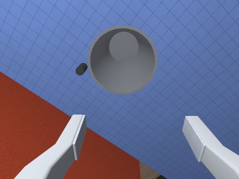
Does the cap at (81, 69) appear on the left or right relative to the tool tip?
From what I can see, left.

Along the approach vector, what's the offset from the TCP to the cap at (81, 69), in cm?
I'd say 17.7 cm.

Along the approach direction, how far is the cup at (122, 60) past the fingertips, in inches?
That'd be 7.8 in.

